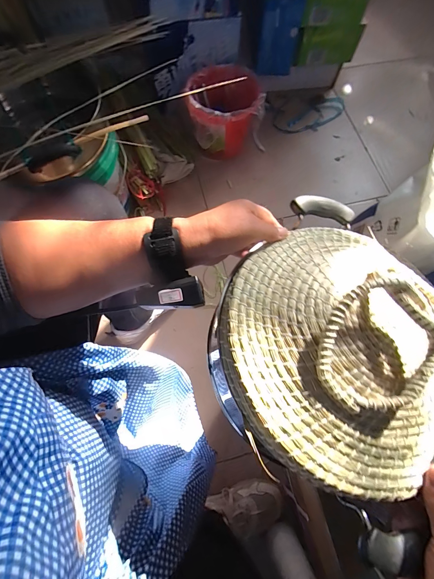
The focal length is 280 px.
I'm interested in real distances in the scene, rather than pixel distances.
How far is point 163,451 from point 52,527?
408 millimetres

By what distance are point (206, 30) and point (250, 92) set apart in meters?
0.197

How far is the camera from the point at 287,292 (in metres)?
0.283

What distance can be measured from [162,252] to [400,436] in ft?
0.886

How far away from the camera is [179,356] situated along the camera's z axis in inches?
29.70

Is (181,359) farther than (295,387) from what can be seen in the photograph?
Yes

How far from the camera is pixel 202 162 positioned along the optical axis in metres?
0.969

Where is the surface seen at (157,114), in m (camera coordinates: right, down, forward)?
(-0.212, -0.620, 1.007)

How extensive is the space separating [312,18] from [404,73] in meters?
0.622

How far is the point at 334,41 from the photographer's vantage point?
928 millimetres

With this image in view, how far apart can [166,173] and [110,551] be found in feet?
2.882

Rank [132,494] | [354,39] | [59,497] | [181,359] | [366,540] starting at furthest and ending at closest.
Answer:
1. [354,39]
2. [181,359]
3. [132,494]
4. [366,540]
5. [59,497]

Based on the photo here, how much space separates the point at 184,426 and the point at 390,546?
45.2cm

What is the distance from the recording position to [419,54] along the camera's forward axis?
1.131 metres

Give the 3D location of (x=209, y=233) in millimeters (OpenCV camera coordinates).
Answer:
(-8, -57, 289)

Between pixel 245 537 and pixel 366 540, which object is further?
pixel 245 537

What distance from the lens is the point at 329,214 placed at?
0.392m

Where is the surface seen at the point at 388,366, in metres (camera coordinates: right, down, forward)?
(0.150, 0.067, 0.250)

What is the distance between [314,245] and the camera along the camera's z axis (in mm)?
330

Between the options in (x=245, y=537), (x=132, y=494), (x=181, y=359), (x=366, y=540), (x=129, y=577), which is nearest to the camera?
(x=366, y=540)

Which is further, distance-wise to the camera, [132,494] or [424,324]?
[132,494]

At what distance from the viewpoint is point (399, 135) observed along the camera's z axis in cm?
106.2

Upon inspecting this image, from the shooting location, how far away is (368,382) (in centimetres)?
24.4
